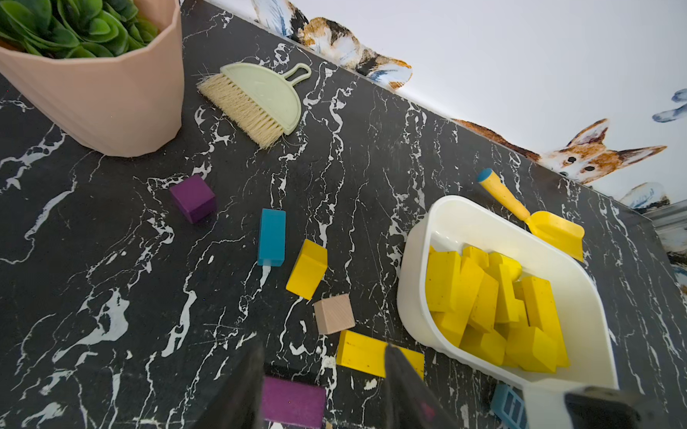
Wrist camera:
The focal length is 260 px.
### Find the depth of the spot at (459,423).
It's about 0.28 m away.

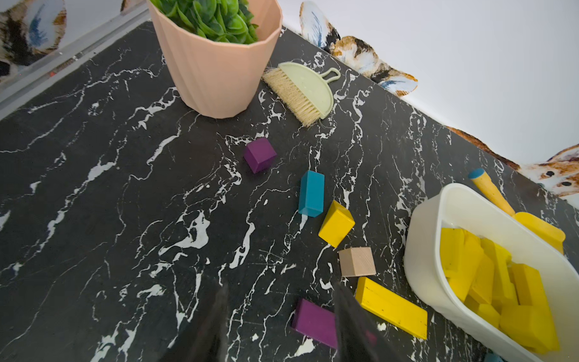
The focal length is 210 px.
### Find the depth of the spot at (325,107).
It's about 0.37 m away.

